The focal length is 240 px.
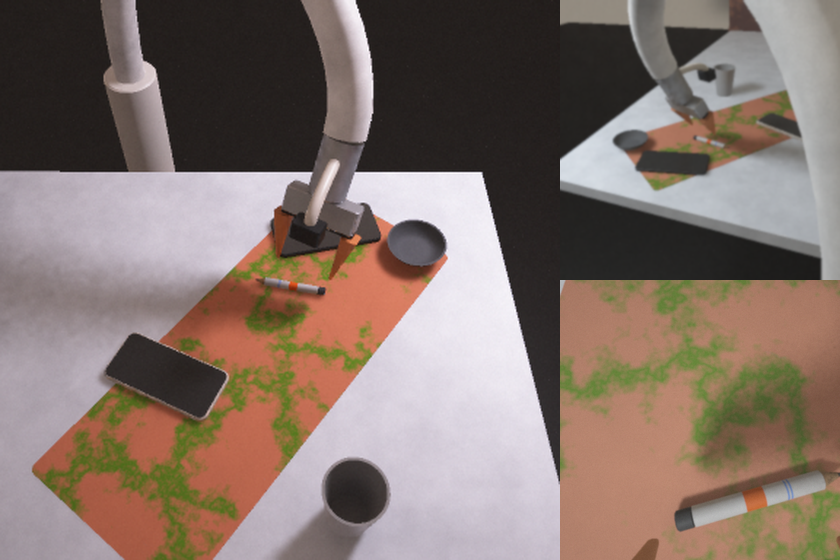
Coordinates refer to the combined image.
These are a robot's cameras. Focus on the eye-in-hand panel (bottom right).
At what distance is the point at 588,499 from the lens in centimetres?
14.0

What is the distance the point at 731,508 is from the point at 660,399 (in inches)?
2.91

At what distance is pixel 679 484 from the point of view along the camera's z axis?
0.455 ft

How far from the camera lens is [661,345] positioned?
0.502 ft

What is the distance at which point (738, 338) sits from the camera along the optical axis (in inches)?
5.98

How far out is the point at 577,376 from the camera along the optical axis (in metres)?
0.152

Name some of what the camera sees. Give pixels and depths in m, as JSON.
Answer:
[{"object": "pen", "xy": [753, 499], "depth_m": 0.125}]

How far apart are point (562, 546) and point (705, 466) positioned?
0.281 feet

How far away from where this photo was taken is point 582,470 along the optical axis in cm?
14.2

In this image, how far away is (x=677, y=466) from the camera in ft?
0.461

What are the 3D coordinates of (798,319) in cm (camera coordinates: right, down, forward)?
(6.4, -6.5, 15.2)

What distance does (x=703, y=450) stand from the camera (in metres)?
0.141

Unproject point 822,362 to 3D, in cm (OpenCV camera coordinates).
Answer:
(7.7, -3.6, 14.7)

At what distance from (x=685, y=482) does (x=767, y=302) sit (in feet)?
0.408

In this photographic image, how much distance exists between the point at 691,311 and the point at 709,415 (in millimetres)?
68
